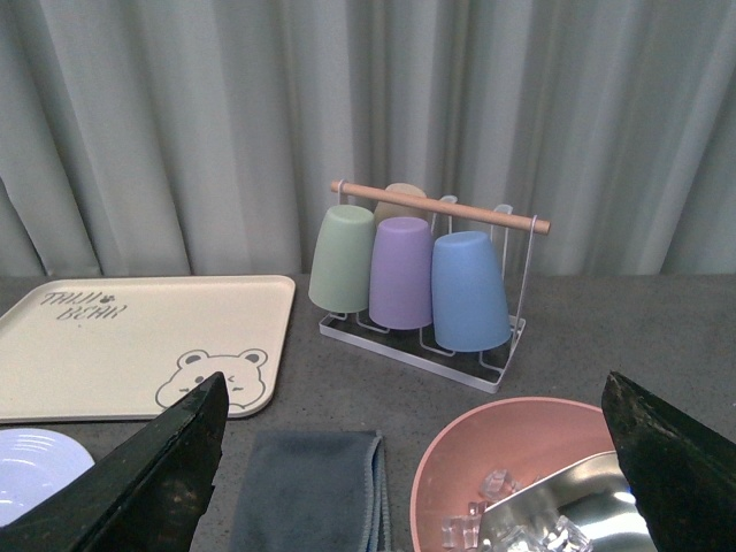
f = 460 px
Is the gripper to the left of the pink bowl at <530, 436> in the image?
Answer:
yes
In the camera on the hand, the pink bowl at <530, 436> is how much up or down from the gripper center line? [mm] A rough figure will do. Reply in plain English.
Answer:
According to the wrist camera, the pink bowl at <530, 436> sits relative to the claw's center line at 206 mm down.
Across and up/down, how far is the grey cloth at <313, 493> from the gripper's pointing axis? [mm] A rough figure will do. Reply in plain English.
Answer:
In the tool frame, pointing the fingers straight at the grey cloth at <313, 493> calls for a shift of 54 mm left and 269 mm down.
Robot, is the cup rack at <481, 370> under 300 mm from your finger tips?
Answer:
no
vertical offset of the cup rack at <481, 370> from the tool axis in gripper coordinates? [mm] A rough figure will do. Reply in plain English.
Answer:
The up/down move of the end effector in its own frame that lines it up with the cup rack at <481, 370> is 268 mm down.
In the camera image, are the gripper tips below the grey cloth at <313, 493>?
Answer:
No.
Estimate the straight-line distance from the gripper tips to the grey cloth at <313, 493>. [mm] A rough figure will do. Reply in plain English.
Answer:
The gap from the gripper tips to the grey cloth at <313, 493> is around 319 mm.
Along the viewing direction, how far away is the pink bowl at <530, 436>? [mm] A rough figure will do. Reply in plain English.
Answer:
The estimated depth of the pink bowl at <530, 436> from the camera is 347 mm.
